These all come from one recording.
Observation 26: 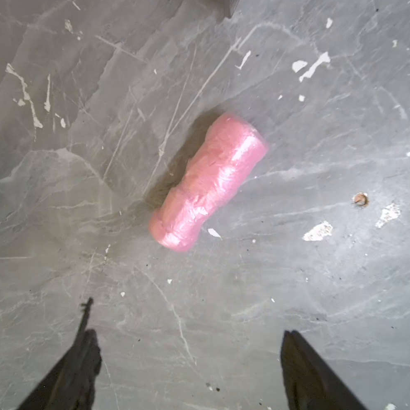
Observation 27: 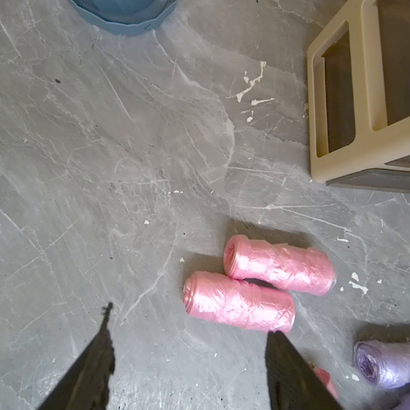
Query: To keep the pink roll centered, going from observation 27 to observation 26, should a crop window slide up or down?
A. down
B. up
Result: B
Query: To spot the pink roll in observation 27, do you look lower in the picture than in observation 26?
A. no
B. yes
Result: B
